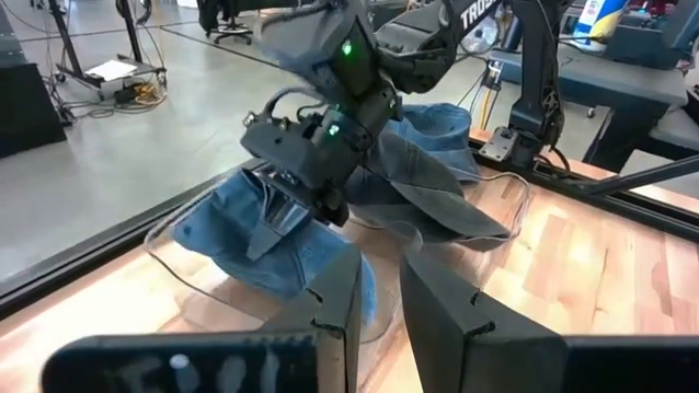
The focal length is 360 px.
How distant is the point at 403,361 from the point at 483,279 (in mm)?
179

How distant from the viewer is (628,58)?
961 mm

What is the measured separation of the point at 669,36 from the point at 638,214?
21.67 inches

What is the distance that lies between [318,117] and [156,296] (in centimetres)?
28.9

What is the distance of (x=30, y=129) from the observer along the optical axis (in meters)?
1.907

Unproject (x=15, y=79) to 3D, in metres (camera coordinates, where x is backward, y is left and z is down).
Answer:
(-1.788, 1.679, -0.590)

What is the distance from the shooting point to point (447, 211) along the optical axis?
431 millimetres

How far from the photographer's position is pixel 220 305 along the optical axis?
0.413m

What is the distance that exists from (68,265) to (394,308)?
1.300 feet

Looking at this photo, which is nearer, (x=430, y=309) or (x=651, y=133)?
(x=430, y=309)

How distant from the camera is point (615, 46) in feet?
3.152

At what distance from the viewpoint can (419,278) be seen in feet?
0.273

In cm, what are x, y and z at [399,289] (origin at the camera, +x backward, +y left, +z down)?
(-45.6, -6.4, 12.0)

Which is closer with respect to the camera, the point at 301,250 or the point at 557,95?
the point at 301,250

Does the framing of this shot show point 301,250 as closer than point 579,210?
Yes

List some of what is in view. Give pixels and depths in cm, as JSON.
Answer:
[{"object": "blue denim hat", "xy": [286, 259], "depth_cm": 33.0}]

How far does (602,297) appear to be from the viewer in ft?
1.564

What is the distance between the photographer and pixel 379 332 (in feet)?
1.323
